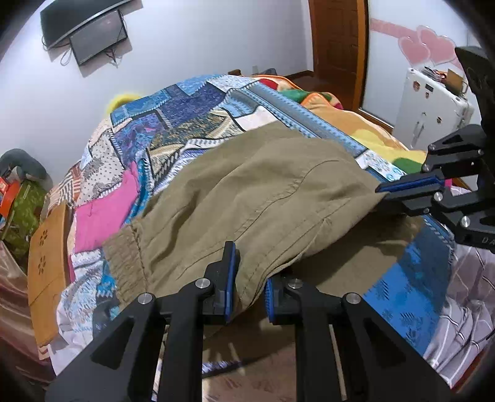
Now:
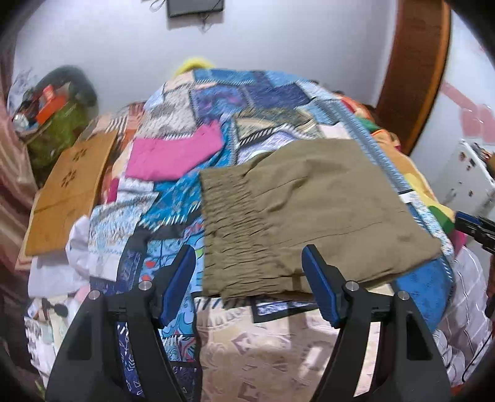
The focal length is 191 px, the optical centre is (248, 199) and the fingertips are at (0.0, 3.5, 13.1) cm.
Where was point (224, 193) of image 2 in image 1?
[122, 256]
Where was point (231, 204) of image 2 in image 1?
[128, 265]
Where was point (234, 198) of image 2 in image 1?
[130, 258]
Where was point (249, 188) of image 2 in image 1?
[140, 244]
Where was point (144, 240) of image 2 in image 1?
[106, 310]
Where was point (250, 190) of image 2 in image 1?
[140, 246]
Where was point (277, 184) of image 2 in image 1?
[160, 227]
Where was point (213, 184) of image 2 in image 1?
[114, 250]
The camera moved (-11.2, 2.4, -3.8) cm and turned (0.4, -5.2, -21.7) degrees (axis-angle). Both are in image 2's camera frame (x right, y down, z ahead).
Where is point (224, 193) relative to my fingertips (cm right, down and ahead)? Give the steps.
In image 1: (122, 256)
Lens distortion: too large to triangulate
Depth ≈ 22.4 cm
Right of the camera = (x - centre x) · depth / focal length = (224 - 248) · 22.4 / 191 = -2.8 cm
Down from the camera = (y - centre y) · depth / focal length = (193 - 199) · 22.4 / 191 = -0.7 cm
Offset = (right, down, depth) - fingertips = (-2.8, -0.7, 22.4) - (0.0, 3.5, 13.1) = (-2.8, -4.2, 9.3) cm
Would closing now pinch that exact spot? no
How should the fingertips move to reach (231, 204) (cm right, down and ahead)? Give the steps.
In image 1: (128, 265)
Lens distortion: too large to triangulate
Depth ≈ 21.6 cm
Right of the camera = (x - centre x) · depth / focal length = (231 - 248) · 21.6 / 191 = -1.9 cm
Down from the camera = (y - centre y) · depth / focal length = (204 - 199) · 21.6 / 191 = 0.6 cm
Offset = (right, down, depth) - fingertips = (-1.9, 0.6, 21.6) - (0.0, 3.5, 13.1) = (-1.9, -2.9, 8.5) cm
Would closing now pinch that exact spot? no
